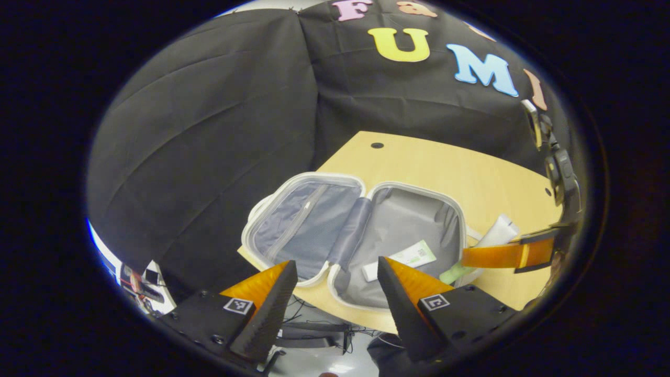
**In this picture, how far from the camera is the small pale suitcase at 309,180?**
51 cm

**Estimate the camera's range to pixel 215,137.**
64 cm

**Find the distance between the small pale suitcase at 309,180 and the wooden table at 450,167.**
56 cm

